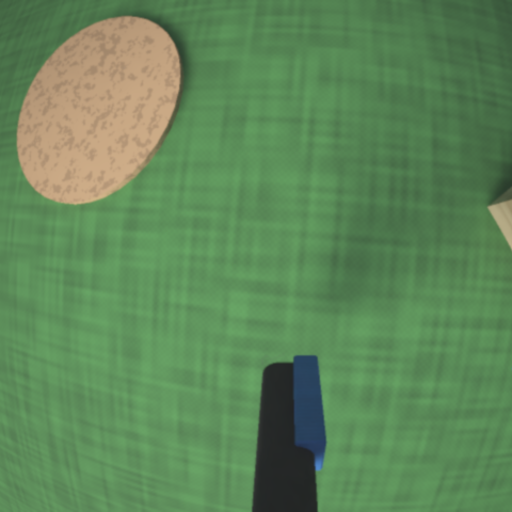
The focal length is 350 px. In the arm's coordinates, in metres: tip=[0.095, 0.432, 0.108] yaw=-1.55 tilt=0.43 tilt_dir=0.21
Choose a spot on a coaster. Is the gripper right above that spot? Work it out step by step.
Coaster: at (99, 110)
Spot straight below the gripper: (413, 349)
Offset right in the picture ≈ -0.128 m
Offset up in the picture ≈ 0.098 m
Picture right, in the arm's axes = (cos(yaw), sin(yaw)) = (cos(-1.55), sin(-1.55)) = (0.021, -1.000)
Picture up, in the arm's axes = (-sin(yaw), cos(yaw)) = (1.000, 0.021)
Move = offset right × picture right + offset up × picture up = -0.128 × (0.021, -1.000) + 0.098 × (1.000, 0.021) = (0.095, 0.130) m
Target = tip + move = (0.095, 0.432) + (0.095, 0.130) = (0.190, 0.562) m
Distance to move = √(0.095² + 0.130²) = 0.161 m
Lined up (within 0.02 m)? 0.161 ≥ 0.02, so no
